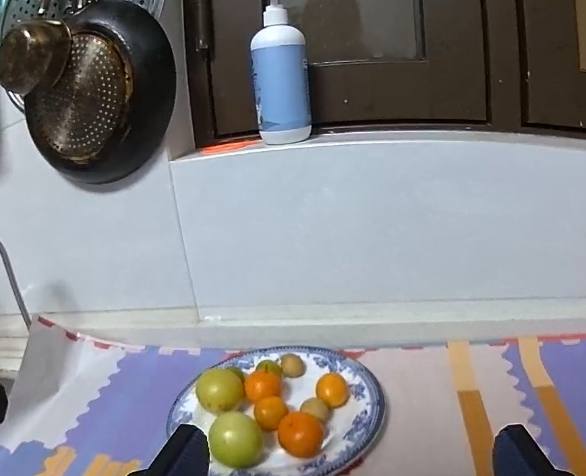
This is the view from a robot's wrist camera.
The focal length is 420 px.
does the surface at [284, 436] exceed 9 inches in distance from the camera
=> Yes.
Tell me the distance from the viewpoint to the surface at [91, 468]. A rough figure will do. Say it as you would aloud.
=> Thirteen inches.
How far away from the viewer does the surface at [72, 342] sit? A rough figure will do. Say it as you would aloud.
=> Twenty inches.
Work out how far the surface at [63, 52] is from the camera's viewpoint. A rough figure will do. Say it as you would aloud.
=> Fifteen inches.
Looking at this photo, what's the depth of the surface at [390, 331]? A rough figure will do. Say it as you would aloud.
=> Eighteen inches.
